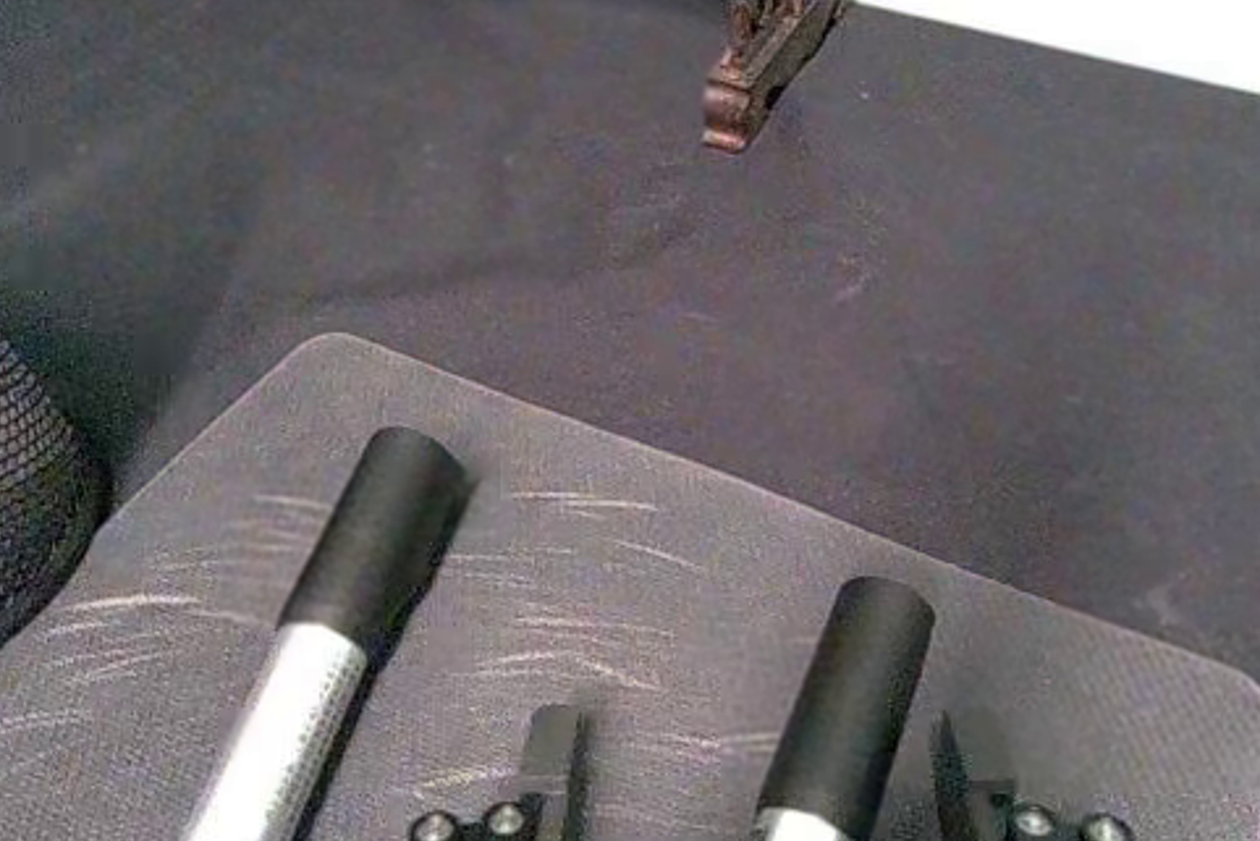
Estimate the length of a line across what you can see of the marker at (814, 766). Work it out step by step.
Actual size ≈ 1.8 cm
Edge pixels: (777, 755), (882, 788)
Apparent size = √((882 - 777)² + (788 - 755)²) = 110 px
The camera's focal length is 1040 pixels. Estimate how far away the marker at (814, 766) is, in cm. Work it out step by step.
Distance = focal length · actual size / apparent size = 1040 · 1.8 / 110 = 17.0 cm
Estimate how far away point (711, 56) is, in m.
0.343
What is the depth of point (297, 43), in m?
0.350
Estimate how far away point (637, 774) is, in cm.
18.4
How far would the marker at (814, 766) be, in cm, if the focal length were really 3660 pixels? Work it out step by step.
Distance = focal length · actual size / apparent size = 3660 · 1.8 / 110 = 59.9 cm
